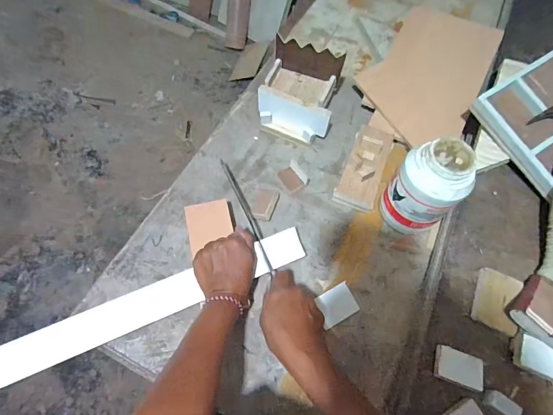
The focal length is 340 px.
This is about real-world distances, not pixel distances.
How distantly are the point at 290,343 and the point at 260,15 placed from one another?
7.189 ft

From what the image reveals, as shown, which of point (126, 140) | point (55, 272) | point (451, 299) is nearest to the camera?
point (451, 299)

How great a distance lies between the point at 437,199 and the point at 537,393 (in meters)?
0.265

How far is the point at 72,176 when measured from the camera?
5.265ft

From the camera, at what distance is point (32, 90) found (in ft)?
6.150

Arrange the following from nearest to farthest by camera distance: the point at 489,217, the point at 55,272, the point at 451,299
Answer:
the point at 451,299, the point at 489,217, the point at 55,272

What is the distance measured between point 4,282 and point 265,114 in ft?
4.437

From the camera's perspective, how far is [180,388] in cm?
29.4

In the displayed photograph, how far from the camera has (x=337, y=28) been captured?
819 mm

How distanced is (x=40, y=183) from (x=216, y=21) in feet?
4.761

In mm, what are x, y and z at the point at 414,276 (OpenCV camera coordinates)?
(216, 107, 534)

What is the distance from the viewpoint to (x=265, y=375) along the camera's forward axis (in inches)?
17.93

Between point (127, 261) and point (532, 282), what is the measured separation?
58.5 cm

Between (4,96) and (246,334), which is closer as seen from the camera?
(246,334)

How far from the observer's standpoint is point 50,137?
5.561ft

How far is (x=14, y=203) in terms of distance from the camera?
1.537 metres

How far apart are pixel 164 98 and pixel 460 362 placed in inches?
72.21

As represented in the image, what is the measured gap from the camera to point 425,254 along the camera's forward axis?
1.792 feet

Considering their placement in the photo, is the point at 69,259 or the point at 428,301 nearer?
the point at 428,301

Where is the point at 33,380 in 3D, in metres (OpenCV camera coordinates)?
(-0.829, 0.589, 1.162)

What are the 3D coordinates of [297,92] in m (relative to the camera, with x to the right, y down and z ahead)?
(0.041, -0.221, 0.654)

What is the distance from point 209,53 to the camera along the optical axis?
2084 mm

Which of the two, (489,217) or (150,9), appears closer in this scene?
(489,217)
